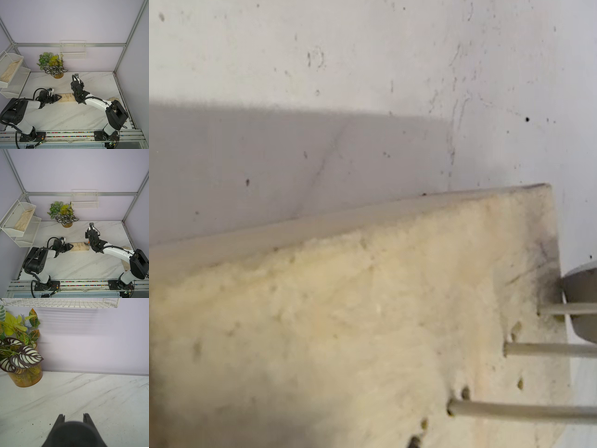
- Could you work out the distance between the wood block at pixel <309, 388> and the point at <521, 440>? I need it in mm.
- 120 mm
- Is it the case that the wood block at pixel <309, 388> lies farther from the camera than the point at <469, 73>?
- Nope
- Is it the point at <362, 106> or the point at <267, 289> that's farther from the camera?
- The point at <362, 106>
